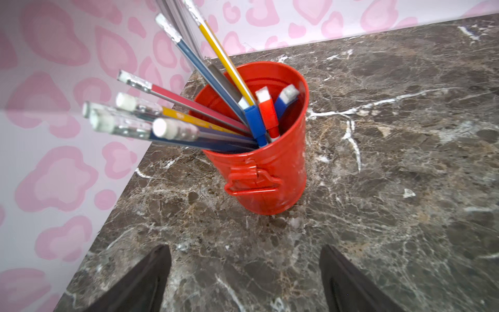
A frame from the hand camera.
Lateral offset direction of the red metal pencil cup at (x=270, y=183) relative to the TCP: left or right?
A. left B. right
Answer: B
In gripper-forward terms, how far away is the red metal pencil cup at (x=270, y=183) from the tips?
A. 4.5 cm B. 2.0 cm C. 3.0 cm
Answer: A
